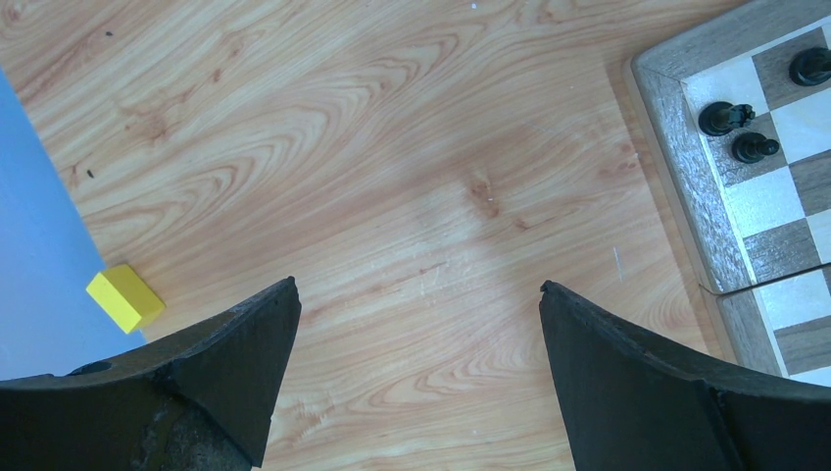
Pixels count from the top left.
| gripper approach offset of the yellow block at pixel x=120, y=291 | 9.6 cm |
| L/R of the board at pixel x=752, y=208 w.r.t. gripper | Right |
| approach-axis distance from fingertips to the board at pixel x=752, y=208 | 7.6 cm |
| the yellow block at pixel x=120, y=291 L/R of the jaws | Left |
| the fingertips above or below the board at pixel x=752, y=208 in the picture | Below |
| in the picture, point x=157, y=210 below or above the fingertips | Above |
